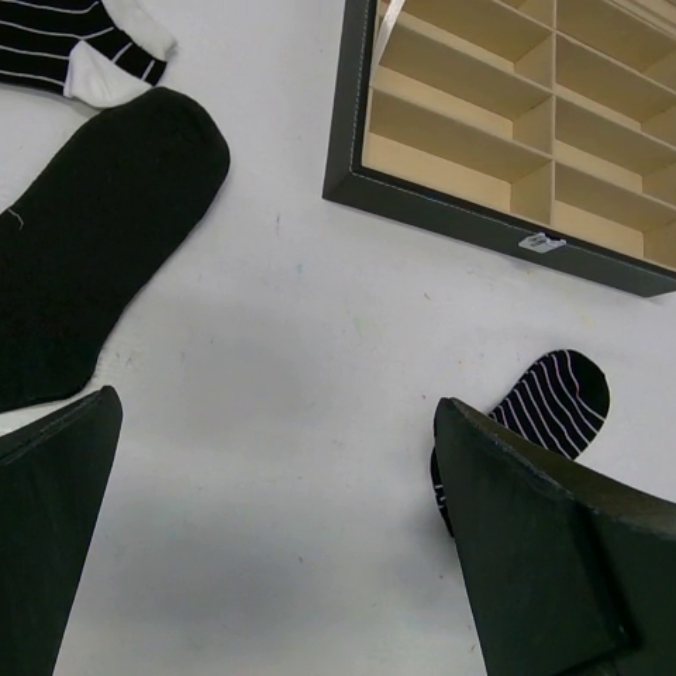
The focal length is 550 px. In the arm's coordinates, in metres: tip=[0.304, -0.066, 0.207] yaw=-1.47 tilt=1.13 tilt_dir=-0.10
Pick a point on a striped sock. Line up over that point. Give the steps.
Striped sock: at (97, 52)
Going straight down, the gripper lands at: (157, 433)
Gap right in the picture ≈ -0.054 m
Gap up in the picture ≈ 0.227 m
Picture right, in the arm's axes = (cos(yaw), sin(yaw)) = (cos(-1.47), sin(-1.47)) = (0.101, -0.995)
Picture up, in the arm's axes = (-sin(yaw), cos(yaw)) = (0.995, 0.101)
Move = gap right × picture right + gap up × picture up = -0.054 × (0.101, -0.995) + 0.227 × (0.995, 0.101) = (0.220, 0.077) m
Goal = tip + move = (0.304, -0.066) + (0.220, 0.077) = (0.524, 0.011) m
Distance to move = √(0.220² + 0.077²) = 0.233 m
Lined up already (within 0.02 m)? 0.233 ≥ 0.02, so no
